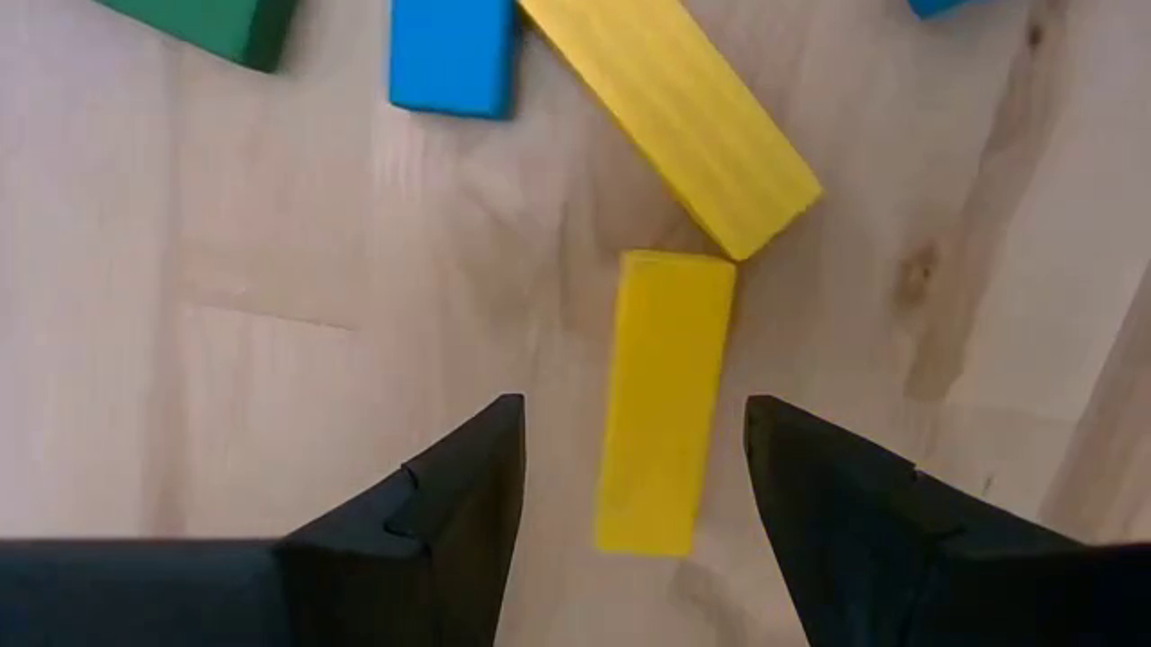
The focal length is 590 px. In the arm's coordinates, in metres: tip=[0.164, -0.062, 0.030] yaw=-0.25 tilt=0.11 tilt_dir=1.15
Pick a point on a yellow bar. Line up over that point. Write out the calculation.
Yellow bar: pixel (677, 286)
Spot straight below the gripper: (623, 391)
Gap right in the picture ≈ 0.011 m
Gap up in the picture ≈ 0.023 m
Picture right, in the arm's axes = (cos(yaw), sin(yaw)) = (cos(-0.25), sin(-0.25)) = (0.969, -0.247)
Picture up, in the arm's axes = (-sin(yaw), cos(yaw)) = (0.247, 0.969)
Move = gap right × picture right + gap up × picture up = 0.011 × (0.969, -0.247) + 0.023 × (0.247, 0.969) = (0.016, 0.020) m
Goal = tip + move = (0.164, -0.062) + (0.016, 0.020) = (0.180, -0.042) m
Distance to move = √(0.016² + 0.020²) = 0.026 m
Already lined up (within 0.02 m)? 0.026 ≥ 0.02, so no
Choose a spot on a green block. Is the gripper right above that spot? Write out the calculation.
Green block: pixel (238, 27)
Spot straight below the gripper: (623, 391)
Gap right in the picture ≈ -0.081 m
Gap up in the picture ≈ 0.077 m
Picture right, in the arm's axes = (cos(yaw), sin(yaw)) = (cos(-0.25), sin(-0.25)) = (0.969, -0.247)
Picture up, in the arm's axes = (-sin(yaw), cos(yaw)) = (0.247, 0.969)
Move = gap right × picture right + gap up × picture up = -0.081 × (0.969, -0.247) + 0.077 × (0.247, 0.969) = (-0.059, 0.095) m
Goal = tip + move = (0.164, -0.062) + (-0.059, 0.095) = (0.105, 0.033) m
Distance to move = √((-0.059)² + 0.095²) = 0.112 m
Lined up (within 0.02 m)? 0.112 ≥ 0.02, so no
